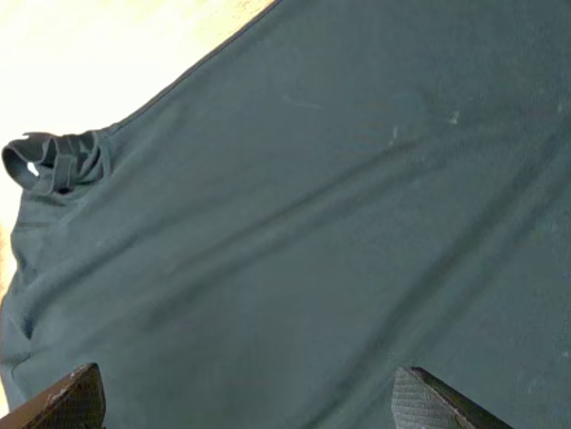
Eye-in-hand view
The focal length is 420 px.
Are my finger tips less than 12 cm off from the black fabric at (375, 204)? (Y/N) N
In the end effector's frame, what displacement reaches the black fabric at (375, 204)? 8.2 cm right, 3.6 cm down, 21.0 cm forward
